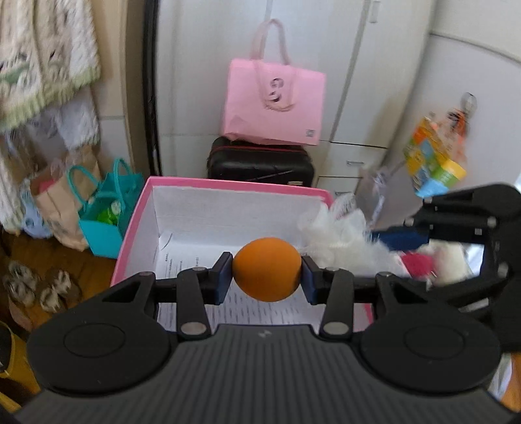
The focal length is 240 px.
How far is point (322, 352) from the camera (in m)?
0.051
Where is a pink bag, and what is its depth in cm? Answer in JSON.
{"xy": [274, 102], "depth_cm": 72.2}
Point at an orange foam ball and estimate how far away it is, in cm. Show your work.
Location: (266, 267)
Edge pixels: (232, 269), (300, 269)
Size in pixels = 300 - 232 = 68 px
Actual size ≈ 3.7 cm
Distance = focal length × actual size / size in pixels = 240 × 3.7 / 68 = 13.1 cm
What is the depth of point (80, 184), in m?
0.722
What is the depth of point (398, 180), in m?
1.027
